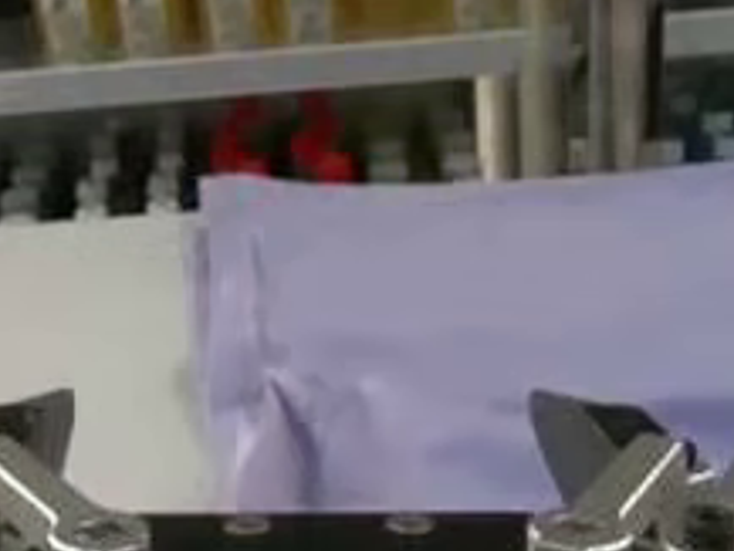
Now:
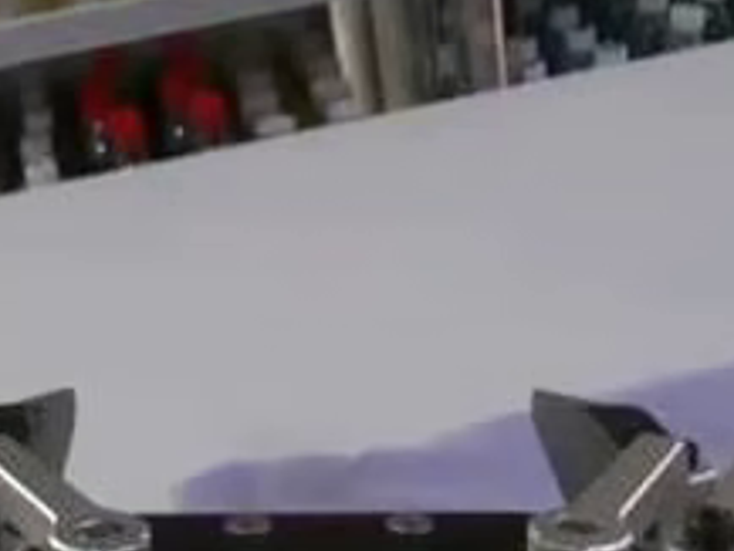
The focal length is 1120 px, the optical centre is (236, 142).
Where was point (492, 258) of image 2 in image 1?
[535, 341]
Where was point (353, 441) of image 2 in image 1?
[347, 496]
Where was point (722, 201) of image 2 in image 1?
out of view
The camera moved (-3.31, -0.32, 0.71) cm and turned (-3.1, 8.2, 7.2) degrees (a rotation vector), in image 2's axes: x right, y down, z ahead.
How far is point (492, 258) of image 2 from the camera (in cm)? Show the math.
Same point in image 1: (535, 341)
Lens distortion: small
Corrected for the turn = (535, 341) rotated by (3.1, -8.2, -7.2) degrees = (385, 247)
Parallax in x = 385 - 492 = -107 px
Pixels from centre = 385 - 236 = 149 px
Depth = (focal length * move right - pixels from centre * move ahead) / parallax = (1120 * (-3.31) - 149 * 0.71) / (-107) = (-3707.2 - 105.79) / (-107) = -3812.99 / (-107) = 35.6 cm
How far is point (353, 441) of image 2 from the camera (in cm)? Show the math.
Same point in image 1: (347, 496)
Lens distortion: small
Corrected for the turn = (347, 496) rotated by (3.1, -8.2, -7.2) degrees = (225, 422)
Parallax in x = 225 - 353 = -128 px
Pixels from centre = 225 - 236 = -11 px
Depth = (focal length * move right - pixels from centre * move ahead) / parallax = (1120 * (-3.31) - (-11) * 0.71) / (-128) = (-3707.2 - (-7.81)) / (-128) = -3699.39 / (-128) = 28.9 cm
